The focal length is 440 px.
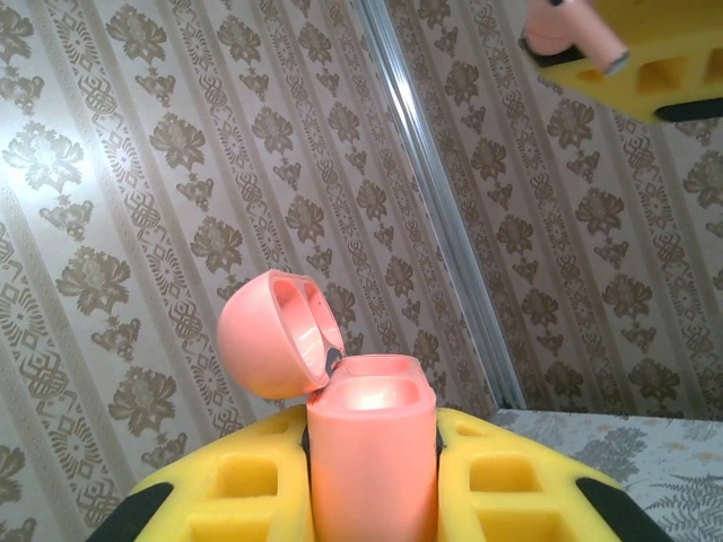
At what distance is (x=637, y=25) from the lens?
10.2 cm

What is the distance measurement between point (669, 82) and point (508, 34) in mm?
649

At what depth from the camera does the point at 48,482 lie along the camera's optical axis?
1.324 ft

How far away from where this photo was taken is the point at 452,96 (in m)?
0.754

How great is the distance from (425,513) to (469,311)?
31.12 inches

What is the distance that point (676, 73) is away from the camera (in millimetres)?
106

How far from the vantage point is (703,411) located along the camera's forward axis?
62.6 cm

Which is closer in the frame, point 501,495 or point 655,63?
point 501,495

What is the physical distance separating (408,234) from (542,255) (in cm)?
22.7

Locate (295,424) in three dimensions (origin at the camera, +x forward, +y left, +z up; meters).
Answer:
(0.079, 0.013, -0.028)

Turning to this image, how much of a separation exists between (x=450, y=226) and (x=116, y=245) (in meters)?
0.545

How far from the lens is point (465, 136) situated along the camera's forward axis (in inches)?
29.86

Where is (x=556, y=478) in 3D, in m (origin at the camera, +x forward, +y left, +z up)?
(0.061, -0.027, -0.029)

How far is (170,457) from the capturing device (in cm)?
47.2

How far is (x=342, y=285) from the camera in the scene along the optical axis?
665mm

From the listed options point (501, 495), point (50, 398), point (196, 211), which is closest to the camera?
point (501, 495)

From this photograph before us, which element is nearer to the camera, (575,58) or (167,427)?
(575,58)
